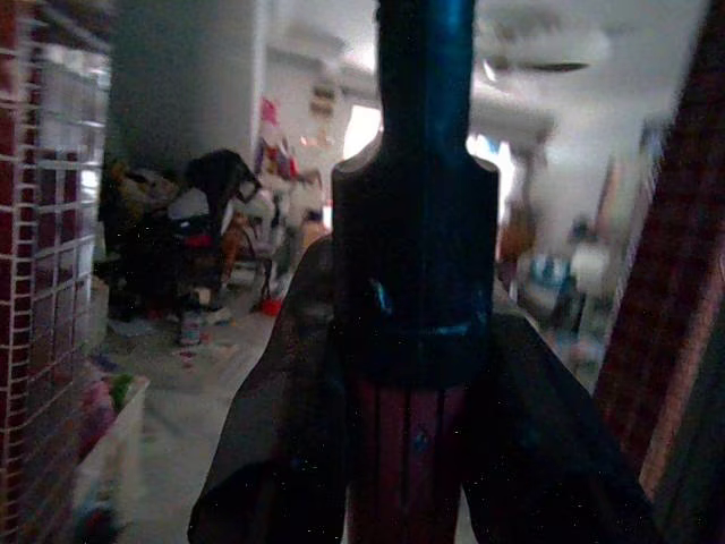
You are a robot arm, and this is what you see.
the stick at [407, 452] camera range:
7cm
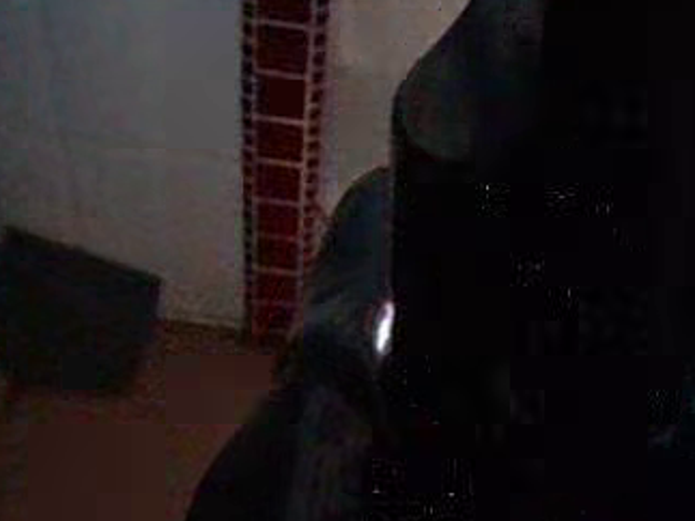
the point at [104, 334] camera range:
96cm
